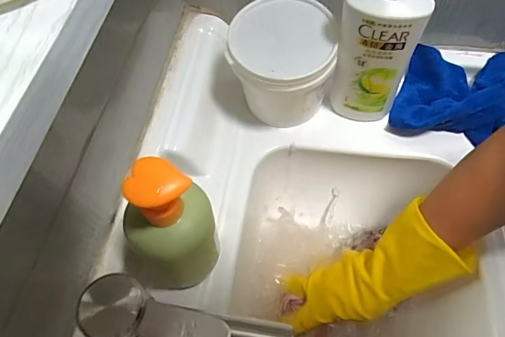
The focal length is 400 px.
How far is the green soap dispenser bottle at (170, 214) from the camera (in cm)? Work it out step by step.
Opposite edges: (163, 157), (163, 289)
Physical size ≈ 10.6 cm
Size in pixels = 289 − 157 = 132 px
Depth = focal length × physical size / size in pixels = 400 × 10.6 / 132 = 32.1 cm
